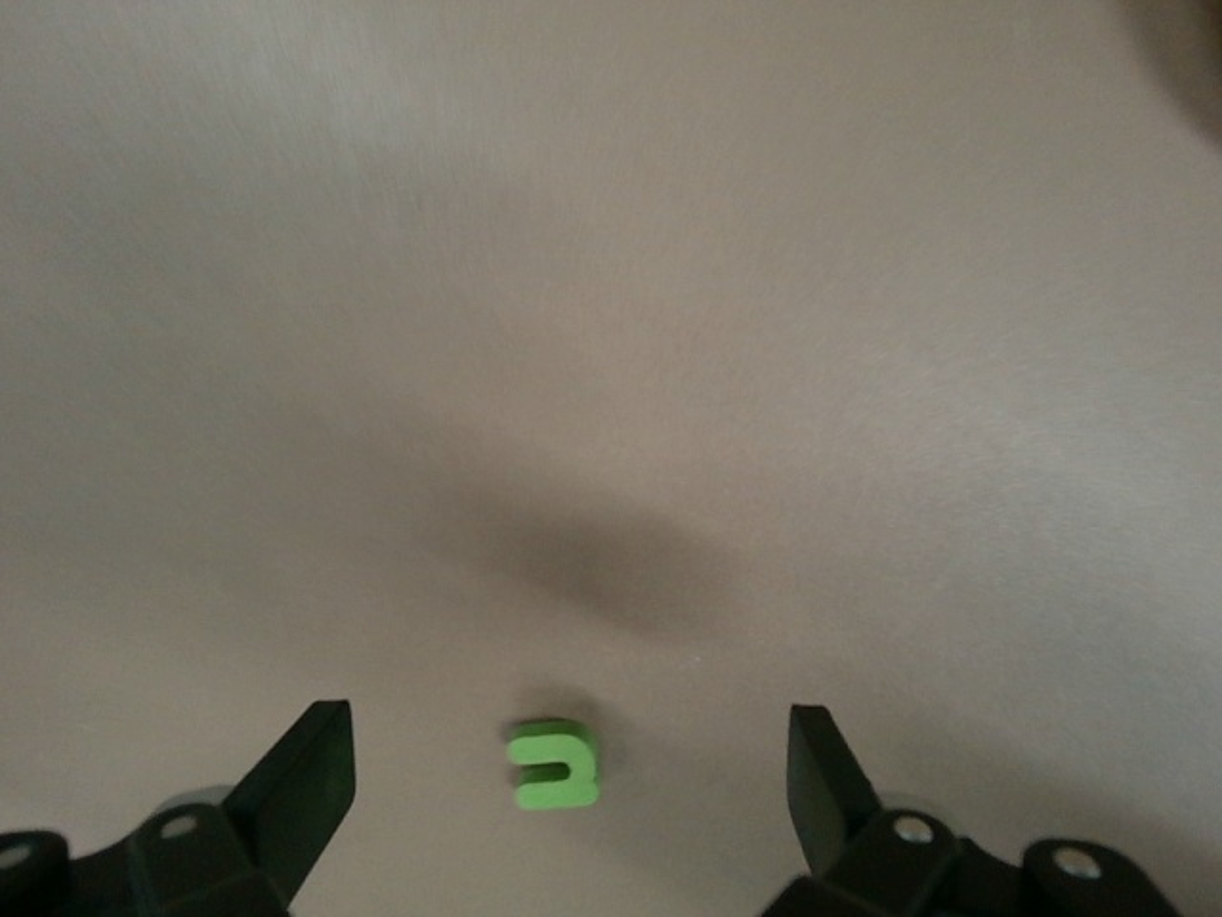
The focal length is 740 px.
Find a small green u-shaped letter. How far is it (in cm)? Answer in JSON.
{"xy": [550, 765], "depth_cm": 21.4}
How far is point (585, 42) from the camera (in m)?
0.182
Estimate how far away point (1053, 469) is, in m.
0.195
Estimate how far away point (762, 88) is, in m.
0.182
